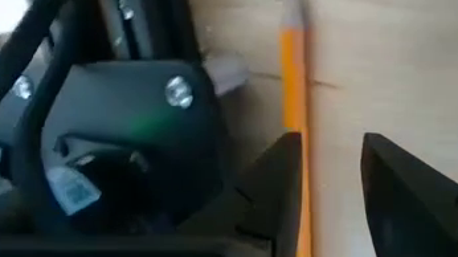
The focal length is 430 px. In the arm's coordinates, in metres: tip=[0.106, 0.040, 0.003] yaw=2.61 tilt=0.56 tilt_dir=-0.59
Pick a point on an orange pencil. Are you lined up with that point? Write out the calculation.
Orange pencil: pixel (294, 76)
Where the gripper would land: (366, 116)
Error right in the image ~ -0.022 m
Error up in the image ~ 0.010 m
Image right, in the arm's axes = (cos(yaw), sin(yaw)) = (cos(2.61), sin(2.61)) = (-0.862, 0.507)
Image up, in the arm's axes = (-sin(yaw), cos(yaw)) = (-0.507, -0.862)
Move = error right * image right + error up * image up = -0.022 * (-0.862, 0.507) + 0.010 * (-0.507, -0.862) = (0.014, -0.020) m
New position = tip + move = (0.106, 0.040) + (0.014, -0.020) = (0.120, 0.020) m
Distance to move = sqrt(0.014**2 + (-0.020)**2) = 0.024 m
Lined up (within 0.02 m)? 0.024 >= 0.02, so no
